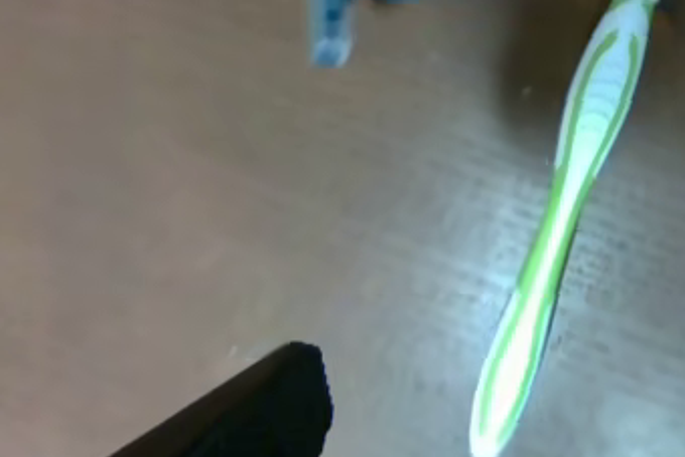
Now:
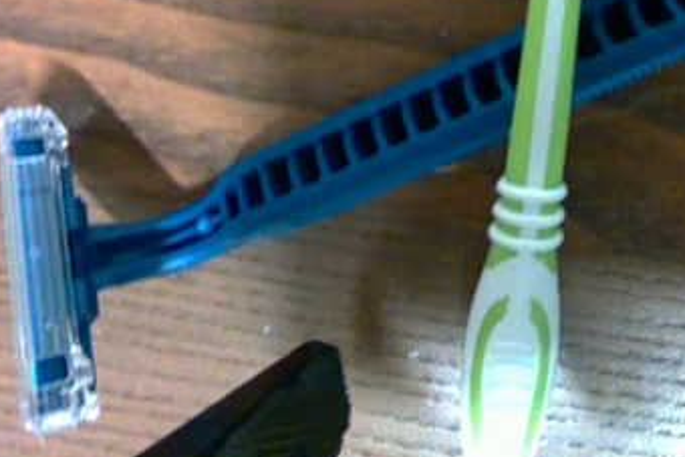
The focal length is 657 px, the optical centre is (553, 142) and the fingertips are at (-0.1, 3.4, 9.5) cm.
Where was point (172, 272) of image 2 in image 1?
out of view
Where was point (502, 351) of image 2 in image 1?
[608, 63]
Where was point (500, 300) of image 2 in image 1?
[613, 31]
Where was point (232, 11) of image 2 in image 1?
out of view
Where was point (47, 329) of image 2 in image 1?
out of view
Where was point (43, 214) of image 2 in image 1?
out of view
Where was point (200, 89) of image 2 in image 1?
out of view
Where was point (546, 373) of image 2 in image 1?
[630, 86]
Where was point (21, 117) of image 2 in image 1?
out of view
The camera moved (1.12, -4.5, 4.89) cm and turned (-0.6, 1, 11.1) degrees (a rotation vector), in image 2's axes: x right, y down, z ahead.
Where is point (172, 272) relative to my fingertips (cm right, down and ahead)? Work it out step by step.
Same point in image 1: out of view, so can't triangulate
Estimated depth: about 9.5 cm
Right of the camera = (x - centre x) * depth / focal length = (172 - 553) * 9.5 / 657 = -5.5 cm
Down from the camera = (y - centre y) * depth / focal length = (272 - 142) * 9.5 / 657 = 1.9 cm
From the fingertips = (right, down, depth) - fingertips = (-5.5, 1.9, 9.5) - (-0.1, 3.4, 9.5) = (-5.4, -1.5, 0.0) cm
Between the fingers? no
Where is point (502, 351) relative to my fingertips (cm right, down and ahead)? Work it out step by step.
Same point in image 1: (608, 63)
Lens distortion: small
Without the rotation = (608, 63) rotated by (0.6, -1, -11.1) degrees = (580, 48)
Disparity in y = 48 - 351 = -303 px
Pixels from centre = 48 - 142 = -94 px
Depth = (focal length * move down - pixels from centre * move ahead) / disparity = (657 * (-4.5) - (-94) * 4.89) / (-303) = (-2956.5 - (-459.66)) / (-303) = -2496.84 / (-303) = 8.2 cm
Right of the camera = (x - centre x) * depth / focal length = (502 - 553) * 8.2 / 657 = -0.6 cm
Down from the camera = (y - centre y) * depth / focal length = (351 - 142) * 8.2 / 657 = 2.6 cm
From the fingertips = (right, down, depth) - fingertips = (-0.6, 2.6, 8.2) - (-0.1, 3.4, 9.5) = (-0.5, -0.8, -1.3) cm
Between the fingers? maybe
